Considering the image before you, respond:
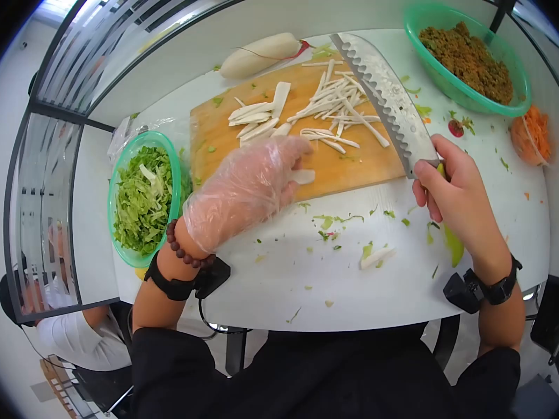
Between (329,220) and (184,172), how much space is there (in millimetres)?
242

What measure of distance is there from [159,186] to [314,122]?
247 millimetres

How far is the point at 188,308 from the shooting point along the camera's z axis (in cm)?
34.1

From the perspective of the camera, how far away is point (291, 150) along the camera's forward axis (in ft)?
0.70

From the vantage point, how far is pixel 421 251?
0.756 ft

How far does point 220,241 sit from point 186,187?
0.16 meters

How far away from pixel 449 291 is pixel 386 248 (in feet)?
0.34

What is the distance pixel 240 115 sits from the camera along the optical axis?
0.981 feet

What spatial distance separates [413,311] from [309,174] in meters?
0.23

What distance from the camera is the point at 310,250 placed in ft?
0.92

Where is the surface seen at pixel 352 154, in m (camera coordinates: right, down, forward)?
(0.092, -0.071, 0.255)

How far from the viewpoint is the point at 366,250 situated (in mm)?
256

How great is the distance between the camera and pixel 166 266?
0.22m

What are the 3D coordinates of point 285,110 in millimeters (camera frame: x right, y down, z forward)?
(8, -144, 291)

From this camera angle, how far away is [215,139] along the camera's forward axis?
1.079ft

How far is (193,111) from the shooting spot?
35.5 centimetres

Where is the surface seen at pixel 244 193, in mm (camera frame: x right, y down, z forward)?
(-33, -15, 199)

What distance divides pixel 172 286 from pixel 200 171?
0.19 m
